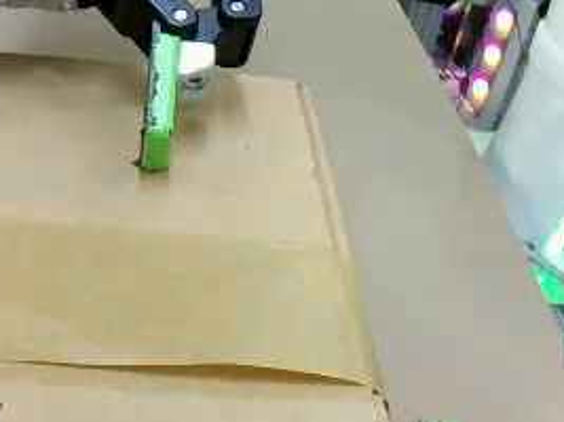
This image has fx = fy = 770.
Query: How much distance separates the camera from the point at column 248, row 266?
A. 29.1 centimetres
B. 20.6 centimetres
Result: B. 20.6 centimetres
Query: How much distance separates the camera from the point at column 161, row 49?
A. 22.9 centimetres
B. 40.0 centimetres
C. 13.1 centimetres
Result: A. 22.9 centimetres
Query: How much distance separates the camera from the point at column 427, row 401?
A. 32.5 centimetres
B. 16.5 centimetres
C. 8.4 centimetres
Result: A. 32.5 centimetres
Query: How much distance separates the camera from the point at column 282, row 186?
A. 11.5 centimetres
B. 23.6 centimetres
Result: B. 23.6 centimetres
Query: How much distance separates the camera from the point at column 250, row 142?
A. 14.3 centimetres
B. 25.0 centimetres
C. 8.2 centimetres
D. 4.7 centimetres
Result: B. 25.0 centimetres
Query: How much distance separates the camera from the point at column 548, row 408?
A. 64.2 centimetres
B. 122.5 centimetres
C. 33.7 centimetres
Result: C. 33.7 centimetres
